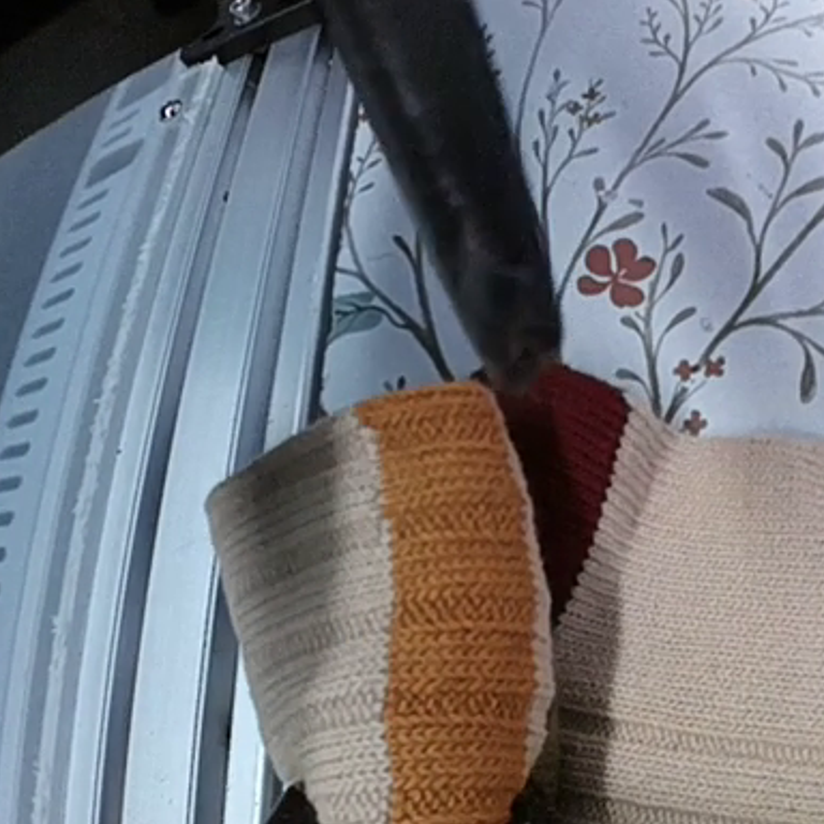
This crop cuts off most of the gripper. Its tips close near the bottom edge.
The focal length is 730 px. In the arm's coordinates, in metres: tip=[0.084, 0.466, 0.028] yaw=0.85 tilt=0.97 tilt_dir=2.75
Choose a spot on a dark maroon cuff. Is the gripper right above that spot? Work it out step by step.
Dark maroon cuff: at (578, 453)
Spot straight below the gripper: (414, 811)
Offset right in the image ≈ 0.027 m
Offset up in the image ≈ 0.051 m
Image right, in the arm's axes = (cos(yaw), sin(yaw)) = (cos(0.85), sin(0.85)) = (0.660, 0.751)
Image up, in the arm's axes = (-sin(yaw), cos(yaw)) = (-0.751, 0.660)
Move = offset right × image right + offset up × image up = 0.027 × (0.660, 0.751) + 0.051 × (-0.751, 0.660) = (-0.020, 0.054) m
Target = tip + move = (0.084, 0.466) + (-0.020, 0.054) = (0.064, 0.520) m
Distance to move = √((-0.020)² + 0.054²) = 0.058 m
Lined up (within 0.02 m)? 0.058 ≥ 0.02, so no
